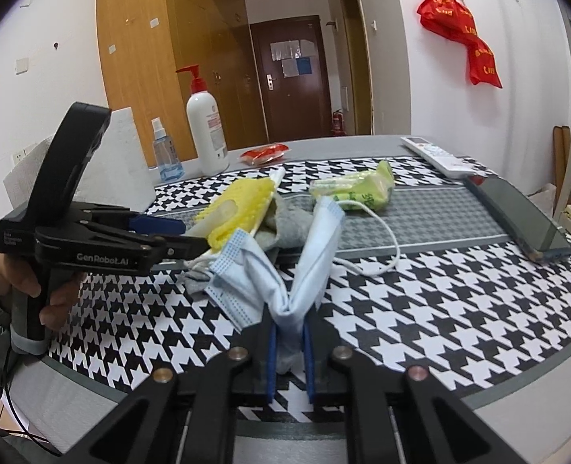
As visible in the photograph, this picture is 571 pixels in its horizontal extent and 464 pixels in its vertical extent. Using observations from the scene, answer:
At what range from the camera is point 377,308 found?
13.9 cm

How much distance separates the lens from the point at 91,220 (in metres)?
0.16

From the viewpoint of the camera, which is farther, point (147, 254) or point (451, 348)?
point (147, 254)

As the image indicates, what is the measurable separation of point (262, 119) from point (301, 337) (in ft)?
12.58

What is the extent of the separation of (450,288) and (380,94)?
182.6 cm

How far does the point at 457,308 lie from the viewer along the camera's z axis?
12.3 cm

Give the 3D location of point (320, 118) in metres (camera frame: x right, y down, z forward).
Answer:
(0.544, -1.778, 3.534)

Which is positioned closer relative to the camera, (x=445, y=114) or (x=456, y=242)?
(x=456, y=242)

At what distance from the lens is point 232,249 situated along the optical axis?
0.486 ft

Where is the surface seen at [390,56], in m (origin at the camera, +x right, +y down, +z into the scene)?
(0.636, -1.092, 1.136)

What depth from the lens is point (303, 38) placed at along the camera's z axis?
2.83m

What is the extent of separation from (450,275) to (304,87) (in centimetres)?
385.1

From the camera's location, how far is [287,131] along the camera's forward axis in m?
3.70

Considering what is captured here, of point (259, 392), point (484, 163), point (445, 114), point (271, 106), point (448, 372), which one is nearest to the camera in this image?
point (259, 392)

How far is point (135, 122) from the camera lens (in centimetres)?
130.2

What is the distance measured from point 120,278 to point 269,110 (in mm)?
3849

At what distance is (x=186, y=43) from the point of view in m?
1.18

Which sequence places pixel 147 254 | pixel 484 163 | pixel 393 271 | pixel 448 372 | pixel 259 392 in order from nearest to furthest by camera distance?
1. pixel 259 392
2. pixel 448 372
3. pixel 147 254
4. pixel 393 271
5. pixel 484 163

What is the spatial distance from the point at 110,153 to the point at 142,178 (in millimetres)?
80

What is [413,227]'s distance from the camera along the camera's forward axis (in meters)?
0.20

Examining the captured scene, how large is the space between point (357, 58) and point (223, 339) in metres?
2.85

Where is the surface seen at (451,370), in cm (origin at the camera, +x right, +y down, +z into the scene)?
(8.7, 7.2, 9.2)

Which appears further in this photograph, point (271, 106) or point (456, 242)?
point (271, 106)
